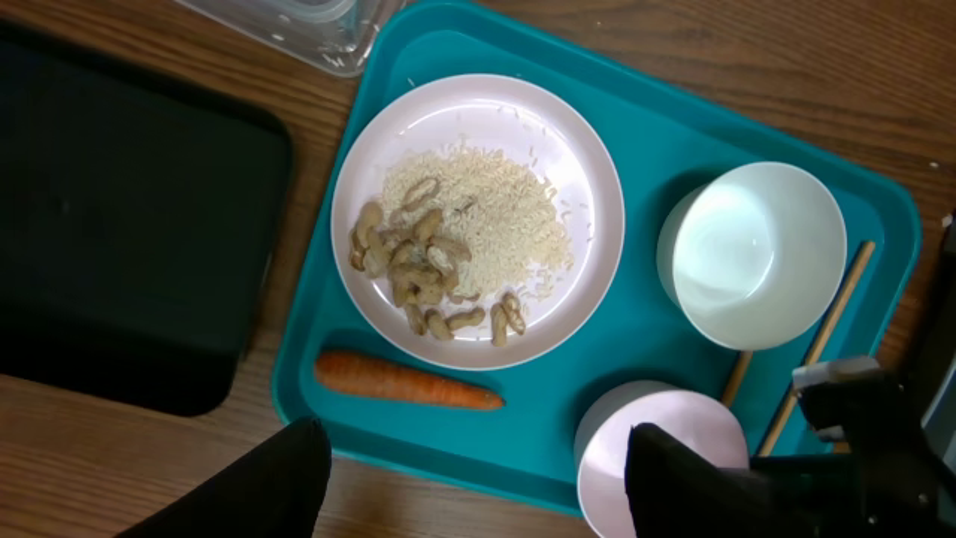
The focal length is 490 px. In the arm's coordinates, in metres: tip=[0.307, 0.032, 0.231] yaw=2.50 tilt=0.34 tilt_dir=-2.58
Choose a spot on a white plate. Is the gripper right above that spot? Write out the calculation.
White plate: at (480, 111)
Where the gripper would land: (434, 278)
Error right in the image ~ 0.031 m
Error up in the image ~ 0.104 m
Image right, in the arm's axes = (cos(yaw), sin(yaw)) = (cos(2.50), sin(2.50)) = (-0.801, 0.598)
Image up, in the arm's axes = (-sin(yaw), cos(yaw)) = (-0.598, -0.801)
Move = error right * image right + error up * image up = 0.031 * (-0.801, 0.598) + 0.104 * (-0.598, -0.801) = (-0.087, -0.065) m
New position = tip + move = (0.307, 0.032) + (-0.087, -0.065) = (0.220, -0.033) m
Distance to move = sqrt((-0.087)**2 + (-0.065)**2) = 0.109 m
Lined up (within 0.02 m)? 0.109 >= 0.02, so no
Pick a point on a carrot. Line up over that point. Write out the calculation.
Carrot: at (353, 374)
Where the gripper would land: (434, 278)
Error right in the image ~ -0.051 m
Error up in the image ~ -0.061 m
Image right, in the arm's axes = (cos(yaw), sin(yaw)) = (cos(2.50), sin(2.50)) = (-0.801, 0.598)
Image up, in the arm's axes = (-sin(yaw), cos(yaw)) = (-0.598, -0.801)
Move = error right * image right + error up * image up = -0.051 * (-0.801, 0.598) + (-0.061) * (-0.598, -0.801) = (0.077, 0.018) m
New position = tip + move = (0.307, 0.032) + (0.077, 0.018) = (0.384, 0.050) m
Distance to move = sqrt(0.077**2 + 0.018**2) = 0.079 m
Lined up to begin with (within 0.02 m)? 0.079 >= 0.02, so no
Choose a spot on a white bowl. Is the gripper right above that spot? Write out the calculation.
White bowl: at (752, 244)
Where the gripper would land: (434, 278)
Error right in the image ~ 0.228 m
Error up in the image ~ 0.019 m
Image right, in the arm's axes = (cos(yaw), sin(yaw)) = (cos(2.50), sin(2.50)) = (-0.801, 0.598)
Image up, in the arm's axes = (-sin(yaw), cos(yaw)) = (-0.598, -0.801)
Move = error right * image right + error up * image up = 0.228 * (-0.801, 0.598) + 0.019 * (-0.598, -0.801) = (-0.194, 0.121) m
New position = tip + move = (0.307, 0.032) + (-0.194, 0.121) = (0.113, 0.153) m
Distance to move = sqrt((-0.194)**2 + 0.121**2) = 0.229 m
Lined up (within 0.02 m)? 0.229 >= 0.02, so no
